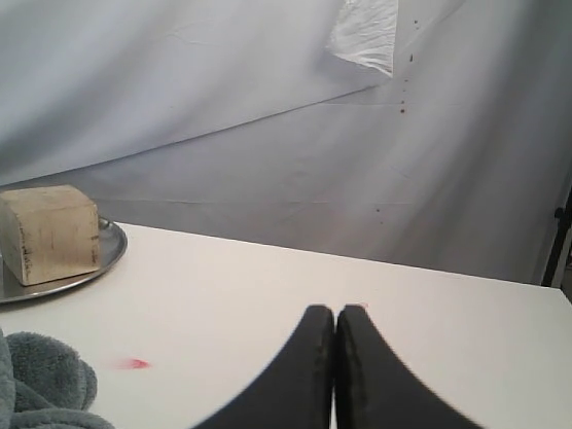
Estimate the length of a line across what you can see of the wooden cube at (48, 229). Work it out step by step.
Real size: about 10.5 cm
Edge pixels: (45, 187), (52, 279)
Size in pixels = sqrt((52 - 45)^2 + (279 - 187)^2) = 92 px
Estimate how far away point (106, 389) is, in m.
0.42
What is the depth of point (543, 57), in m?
1.15
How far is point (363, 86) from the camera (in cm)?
115.9
